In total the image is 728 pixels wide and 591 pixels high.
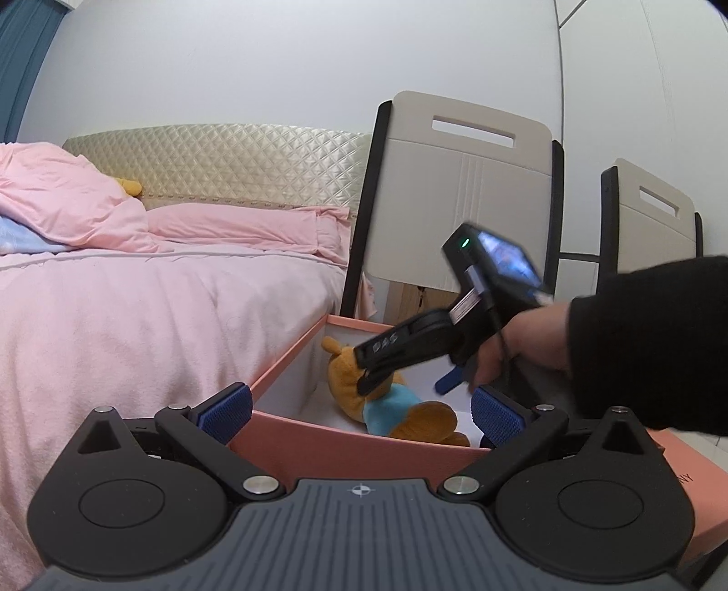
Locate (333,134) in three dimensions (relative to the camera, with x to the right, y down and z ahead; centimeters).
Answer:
(-10.9, -66.5, 121.2)

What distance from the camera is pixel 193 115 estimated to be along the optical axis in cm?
125.0

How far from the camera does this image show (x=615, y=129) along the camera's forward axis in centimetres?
87.9

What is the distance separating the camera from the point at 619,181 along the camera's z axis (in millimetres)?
483

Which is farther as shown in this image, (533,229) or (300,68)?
(300,68)

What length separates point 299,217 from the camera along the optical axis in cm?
93.8

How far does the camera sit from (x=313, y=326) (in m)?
0.396

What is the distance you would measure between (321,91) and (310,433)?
146.6 cm

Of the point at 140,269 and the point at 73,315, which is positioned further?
the point at 140,269

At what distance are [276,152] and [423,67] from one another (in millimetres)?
758

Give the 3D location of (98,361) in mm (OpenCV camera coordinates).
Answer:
(-114, 24, 114)

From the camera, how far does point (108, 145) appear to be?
120.1 centimetres

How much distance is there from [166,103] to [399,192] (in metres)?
1.474

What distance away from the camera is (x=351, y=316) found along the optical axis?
20.68 inches

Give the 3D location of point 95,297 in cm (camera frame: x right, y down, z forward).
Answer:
(-15.4, -0.4, 15.4)

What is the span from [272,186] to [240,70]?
66.8cm

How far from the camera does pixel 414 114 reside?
1.677 feet

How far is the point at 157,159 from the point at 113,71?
0.894 meters

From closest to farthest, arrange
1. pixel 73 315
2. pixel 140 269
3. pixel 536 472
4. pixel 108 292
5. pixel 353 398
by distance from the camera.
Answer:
pixel 536 472, pixel 73 315, pixel 108 292, pixel 140 269, pixel 353 398

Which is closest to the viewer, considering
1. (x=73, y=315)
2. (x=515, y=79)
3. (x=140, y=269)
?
(x=73, y=315)

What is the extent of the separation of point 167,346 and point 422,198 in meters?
0.448

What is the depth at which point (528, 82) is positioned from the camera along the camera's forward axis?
3.977 ft

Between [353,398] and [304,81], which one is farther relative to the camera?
[304,81]
